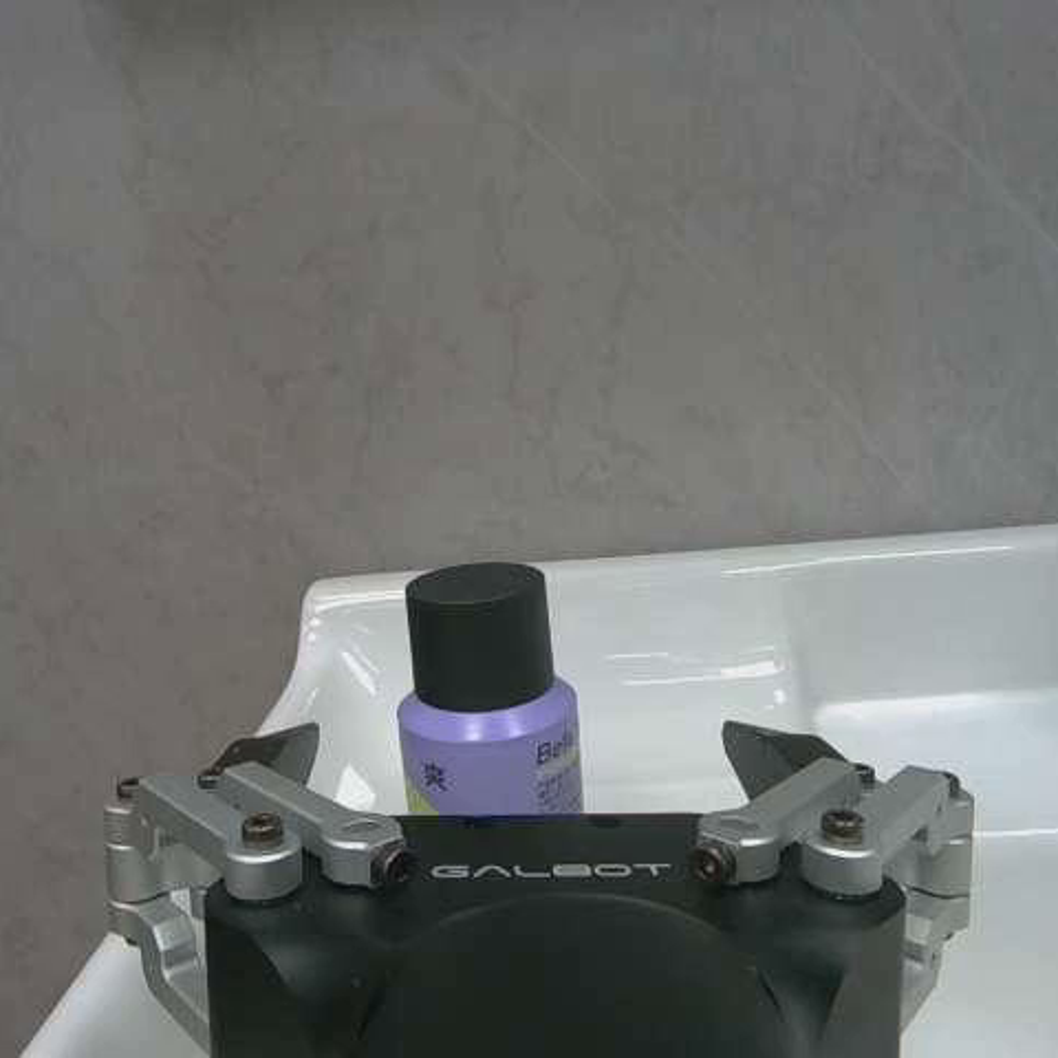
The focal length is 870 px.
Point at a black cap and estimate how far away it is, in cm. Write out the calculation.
Position in the image: (481, 640)
Opposite edges: (410, 644), (548, 630)
Size in pixels = √((548 − 410)² + (644 − 630)²) = 139 px
Real size ≈ 3.3 cm
Depth = focal length × real size ÷ size in pixels = 870 × 3.3 ÷ 139 = 20.7 cm
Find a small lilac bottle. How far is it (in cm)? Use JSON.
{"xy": [490, 748], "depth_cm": 19.8}
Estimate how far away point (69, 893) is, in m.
0.486
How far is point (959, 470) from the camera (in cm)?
38.6
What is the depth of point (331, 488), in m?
0.412
